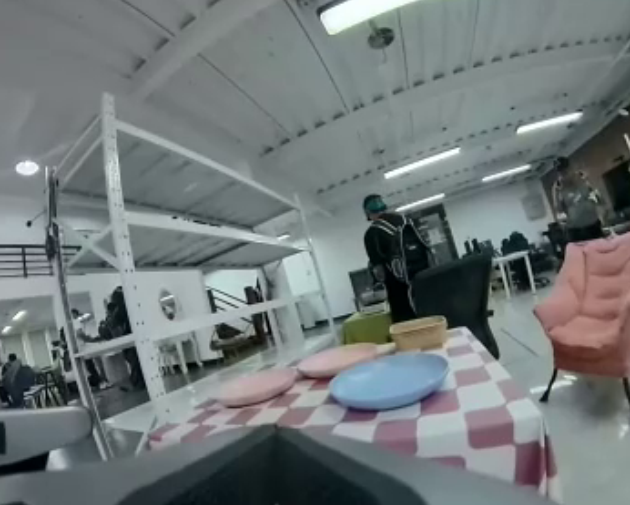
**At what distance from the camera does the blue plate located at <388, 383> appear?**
0.55m

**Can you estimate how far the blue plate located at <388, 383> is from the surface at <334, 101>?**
2.97m

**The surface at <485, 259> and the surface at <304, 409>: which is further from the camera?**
the surface at <485, 259>

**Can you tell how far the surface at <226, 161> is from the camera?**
2.69m

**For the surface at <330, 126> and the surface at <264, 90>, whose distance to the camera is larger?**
the surface at <330, 126>

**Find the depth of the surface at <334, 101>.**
2.84m

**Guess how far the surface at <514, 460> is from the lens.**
0.27m

